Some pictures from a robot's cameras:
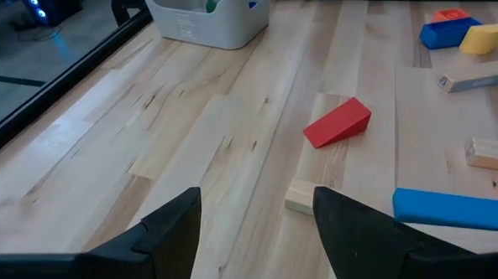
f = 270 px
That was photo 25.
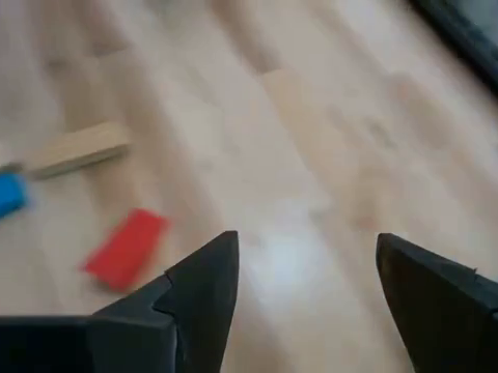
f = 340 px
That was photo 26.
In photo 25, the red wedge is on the right.
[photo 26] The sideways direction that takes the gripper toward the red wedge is left.
